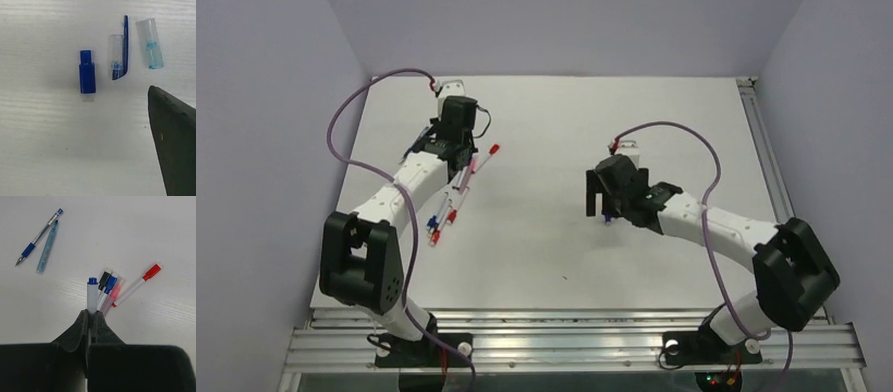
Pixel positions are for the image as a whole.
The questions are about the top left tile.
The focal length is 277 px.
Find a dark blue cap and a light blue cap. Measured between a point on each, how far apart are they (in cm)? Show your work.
Dark blue cap: at (86, 73), depth ≈ 21.2 cm
Light blue cap: at (150, 52), depth ≈ 20.9 cm
Offset across the image ≈ 5.1 cm
Depth offset = 21.2 − 20.9 = 0.3 cm
Total distance = √(offset across the image² + depth offset²) = √(5.1² + 0.3²) = 5.1 cm
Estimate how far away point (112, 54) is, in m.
0.219
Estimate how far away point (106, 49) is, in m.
0.219
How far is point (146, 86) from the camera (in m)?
0.220
